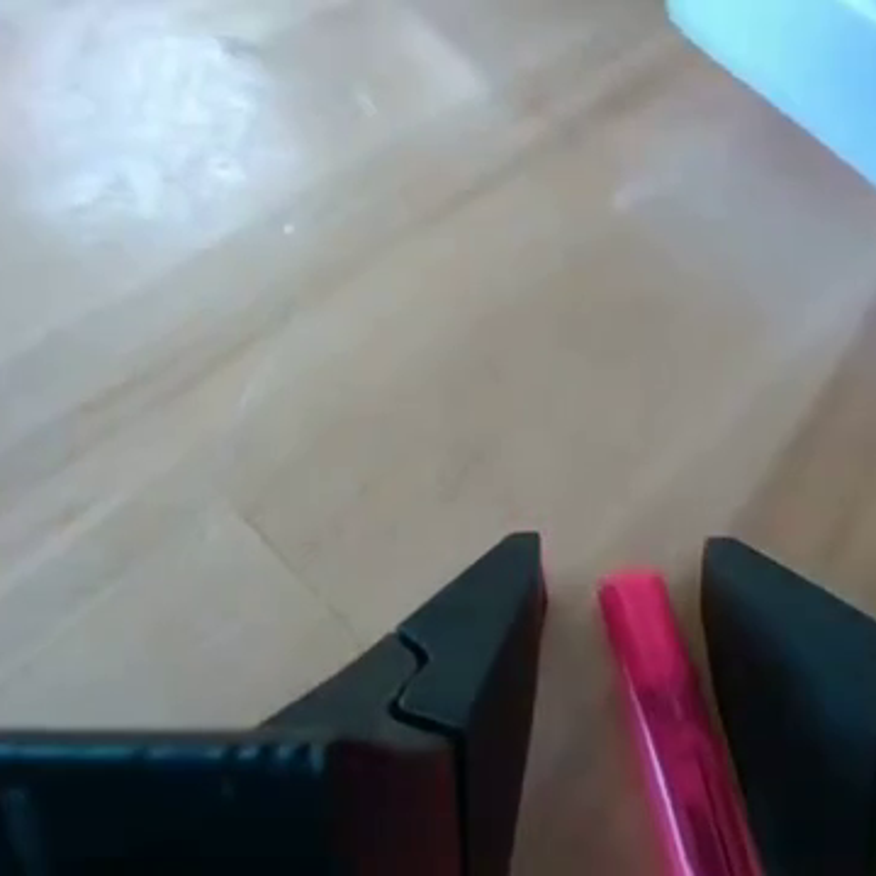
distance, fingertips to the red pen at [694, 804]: 30 millimeters
